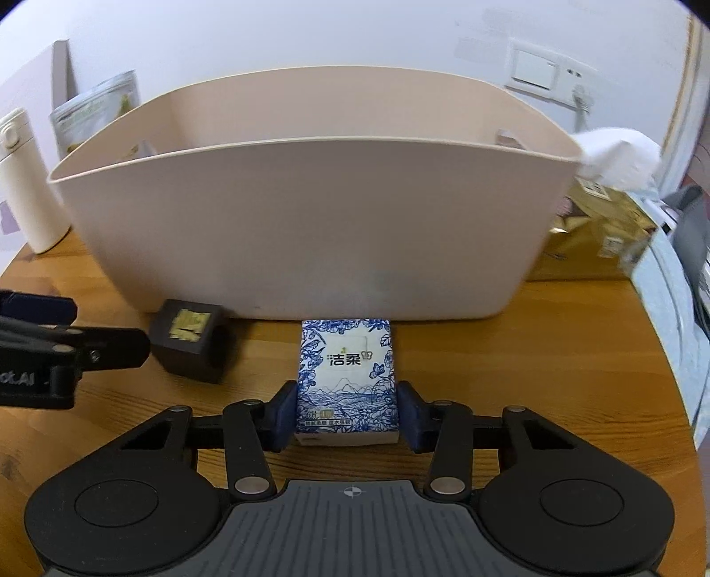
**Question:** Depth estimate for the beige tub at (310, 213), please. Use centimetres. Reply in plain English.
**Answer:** The beige tub at (310, 213) sits 12.4 centimetres from the camera.

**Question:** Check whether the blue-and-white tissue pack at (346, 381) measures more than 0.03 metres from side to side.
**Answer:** yep

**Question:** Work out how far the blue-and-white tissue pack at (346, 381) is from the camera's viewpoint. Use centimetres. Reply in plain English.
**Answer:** From the lens, the blue-and-white tissue pack at (346, 381) is about 13.8 centimetres away.

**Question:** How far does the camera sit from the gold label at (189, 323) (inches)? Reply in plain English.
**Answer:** Seen from the camera, the gold label at (189, 323) lies at a depth of 6.3 inches.

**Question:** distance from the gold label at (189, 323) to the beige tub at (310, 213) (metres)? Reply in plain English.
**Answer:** The 3D distance between the gold label at (189, 323) and the beige tub at (310, 213) comes to 0.090 metres.

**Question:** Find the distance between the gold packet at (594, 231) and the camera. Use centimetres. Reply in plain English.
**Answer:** From the viewpoint of this photo, the gold packet at (594, 231) is 18.4 centimetres away.

